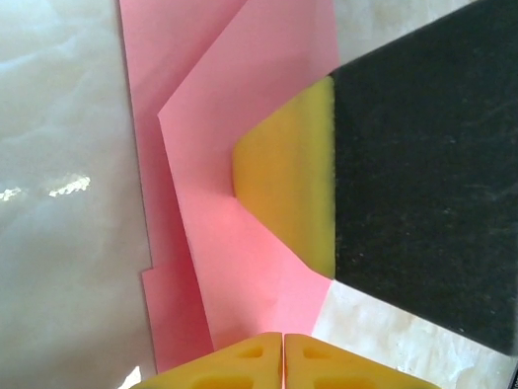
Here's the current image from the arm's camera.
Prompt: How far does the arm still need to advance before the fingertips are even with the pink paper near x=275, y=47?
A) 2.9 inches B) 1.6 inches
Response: A)

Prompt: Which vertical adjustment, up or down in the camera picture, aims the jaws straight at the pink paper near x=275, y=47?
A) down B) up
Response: B)

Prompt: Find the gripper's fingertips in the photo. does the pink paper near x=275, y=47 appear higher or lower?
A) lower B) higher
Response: B)

